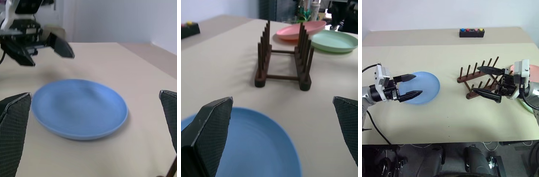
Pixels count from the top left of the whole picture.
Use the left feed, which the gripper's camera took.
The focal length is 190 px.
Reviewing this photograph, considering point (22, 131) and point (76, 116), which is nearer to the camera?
point (22, 131)

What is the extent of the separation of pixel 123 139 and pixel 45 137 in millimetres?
133

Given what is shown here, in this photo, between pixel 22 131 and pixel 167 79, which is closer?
pixel 22 131

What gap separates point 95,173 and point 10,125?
0.731ft

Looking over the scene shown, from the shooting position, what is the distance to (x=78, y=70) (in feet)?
1.811

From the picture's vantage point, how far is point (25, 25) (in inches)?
12.60

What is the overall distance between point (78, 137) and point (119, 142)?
0.074 m

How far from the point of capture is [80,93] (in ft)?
1.421

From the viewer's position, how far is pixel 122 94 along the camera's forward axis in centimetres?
46.5

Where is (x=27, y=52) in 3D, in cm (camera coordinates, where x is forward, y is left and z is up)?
(29.0, 9.6, 5.6)

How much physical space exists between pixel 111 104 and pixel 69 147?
0.485 ft

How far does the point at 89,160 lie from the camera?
281 millimetres

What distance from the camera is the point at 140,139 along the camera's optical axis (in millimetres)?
335

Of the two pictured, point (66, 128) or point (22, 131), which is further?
point (66, 128)

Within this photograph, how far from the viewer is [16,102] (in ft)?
0.264

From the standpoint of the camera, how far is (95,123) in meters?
0.346

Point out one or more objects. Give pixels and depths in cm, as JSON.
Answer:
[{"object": "blue plate", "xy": [79, 108], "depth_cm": 38.5}]

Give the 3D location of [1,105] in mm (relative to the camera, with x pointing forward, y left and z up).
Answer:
(75, 36, -7)
